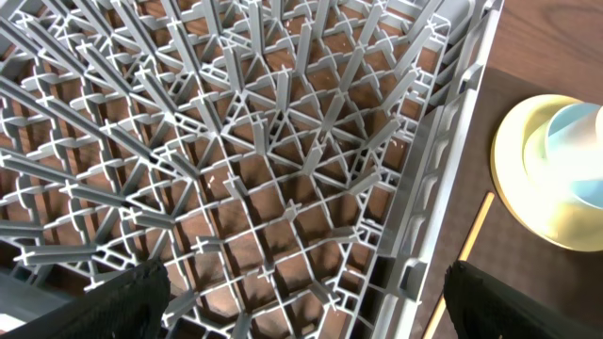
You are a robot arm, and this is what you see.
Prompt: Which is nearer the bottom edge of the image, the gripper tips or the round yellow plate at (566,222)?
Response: the gripper tips

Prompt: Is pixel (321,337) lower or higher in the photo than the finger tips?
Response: lower

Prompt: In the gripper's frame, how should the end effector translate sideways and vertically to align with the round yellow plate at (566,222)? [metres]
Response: 0.305 m to the right, then 0.137 m down

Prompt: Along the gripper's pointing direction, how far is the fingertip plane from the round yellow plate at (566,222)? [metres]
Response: ~0.218 m

